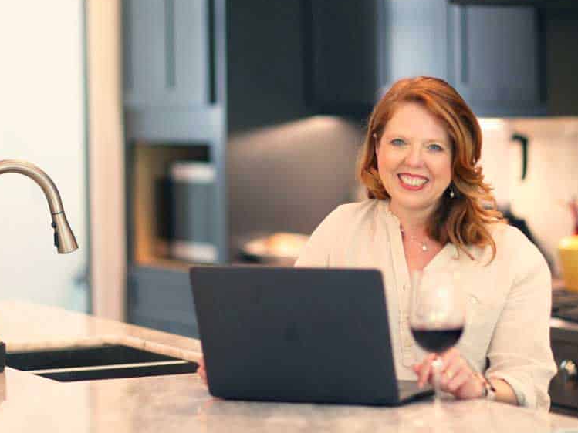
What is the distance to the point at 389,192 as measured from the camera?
2.81m

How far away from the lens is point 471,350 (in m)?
2.70

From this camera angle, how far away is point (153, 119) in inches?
225

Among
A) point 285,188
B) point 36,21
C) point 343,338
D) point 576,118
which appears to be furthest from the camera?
point 36,21

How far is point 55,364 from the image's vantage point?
3.30 meters

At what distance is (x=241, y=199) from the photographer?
17.5 feet

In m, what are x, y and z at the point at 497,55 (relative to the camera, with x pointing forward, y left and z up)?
(4.59, -0.67, 0.52)

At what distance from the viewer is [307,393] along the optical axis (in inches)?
86.8

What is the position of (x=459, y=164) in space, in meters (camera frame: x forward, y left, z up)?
(2.75, -0.33, 0.10)

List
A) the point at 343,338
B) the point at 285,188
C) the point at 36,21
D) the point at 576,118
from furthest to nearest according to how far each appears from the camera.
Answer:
1. the point at 36,21
2. the point at 285,188
3. the point at 576,118
4. the point at 343,338

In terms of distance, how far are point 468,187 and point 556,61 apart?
1915 millimetres

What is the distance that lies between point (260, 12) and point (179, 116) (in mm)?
530

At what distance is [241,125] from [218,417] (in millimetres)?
3222

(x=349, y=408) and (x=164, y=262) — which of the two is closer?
(x=349, y=408)

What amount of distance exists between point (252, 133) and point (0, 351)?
8.75 feet

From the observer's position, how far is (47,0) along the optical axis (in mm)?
6523

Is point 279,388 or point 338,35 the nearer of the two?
point 279,388

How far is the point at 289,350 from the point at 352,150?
3483 mm

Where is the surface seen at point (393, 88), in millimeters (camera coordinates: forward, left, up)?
(2833, -208, 256)

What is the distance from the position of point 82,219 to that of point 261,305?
169 inches

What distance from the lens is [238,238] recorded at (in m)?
5.33

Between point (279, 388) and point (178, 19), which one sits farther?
point (178, 19)

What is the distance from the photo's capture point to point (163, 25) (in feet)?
18.3
